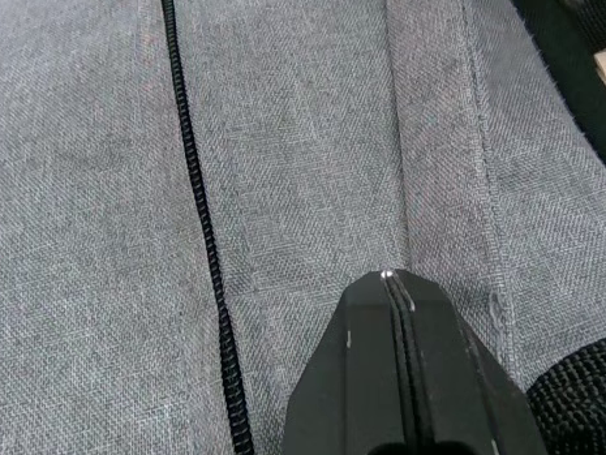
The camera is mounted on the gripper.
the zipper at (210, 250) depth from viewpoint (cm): 10.5
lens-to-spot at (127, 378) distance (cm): 9.4
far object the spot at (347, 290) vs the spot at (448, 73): spot at (448, 73)
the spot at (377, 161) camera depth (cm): 11.2
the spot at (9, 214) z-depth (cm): 12.0
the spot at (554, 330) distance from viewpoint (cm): 8.7
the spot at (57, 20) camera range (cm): 15.6
